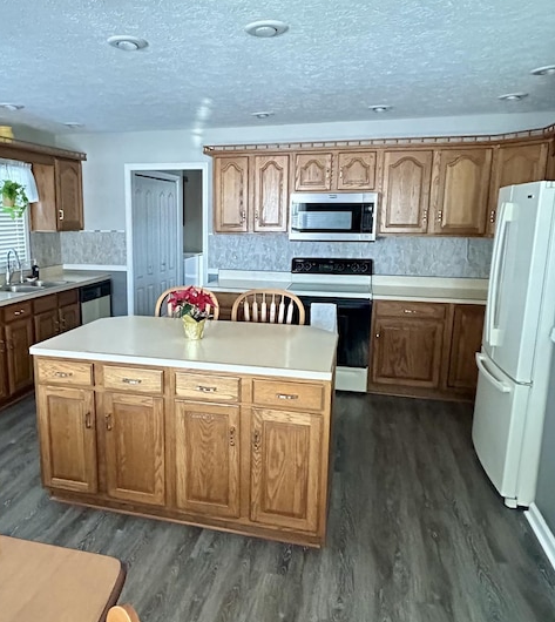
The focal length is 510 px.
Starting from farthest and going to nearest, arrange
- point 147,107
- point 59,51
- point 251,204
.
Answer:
point 251,204
point 147,107
point 59,51

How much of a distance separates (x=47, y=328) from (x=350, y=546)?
335 centimetres

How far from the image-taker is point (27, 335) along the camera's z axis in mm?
4270

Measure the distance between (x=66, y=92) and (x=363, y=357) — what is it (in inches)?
124

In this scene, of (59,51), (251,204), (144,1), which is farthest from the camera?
(251,204)

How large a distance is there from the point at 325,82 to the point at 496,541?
2.89 meters

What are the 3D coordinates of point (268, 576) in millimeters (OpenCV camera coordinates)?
(-44, 1185, 2242)

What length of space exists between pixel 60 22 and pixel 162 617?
2636 millimetres

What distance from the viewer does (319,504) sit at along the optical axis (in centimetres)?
237

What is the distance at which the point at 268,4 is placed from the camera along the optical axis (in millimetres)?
2145

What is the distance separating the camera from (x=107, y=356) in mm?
2470

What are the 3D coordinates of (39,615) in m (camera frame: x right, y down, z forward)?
(-0.48, 0.62, 1.00)

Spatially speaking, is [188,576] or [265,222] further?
[265,222]

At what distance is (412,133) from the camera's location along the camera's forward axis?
4708mm

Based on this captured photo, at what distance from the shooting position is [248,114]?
14.5 feet

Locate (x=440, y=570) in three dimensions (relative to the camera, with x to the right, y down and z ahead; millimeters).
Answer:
(740, 1185, 2328)

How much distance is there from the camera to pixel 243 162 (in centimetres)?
482

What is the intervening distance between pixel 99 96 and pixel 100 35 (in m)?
1.32

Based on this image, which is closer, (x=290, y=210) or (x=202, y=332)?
(x=202, y=332)

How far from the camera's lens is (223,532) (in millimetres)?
2544

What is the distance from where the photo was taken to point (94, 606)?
1.03 m

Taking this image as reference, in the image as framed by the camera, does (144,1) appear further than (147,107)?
No

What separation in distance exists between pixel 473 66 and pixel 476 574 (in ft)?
8.97
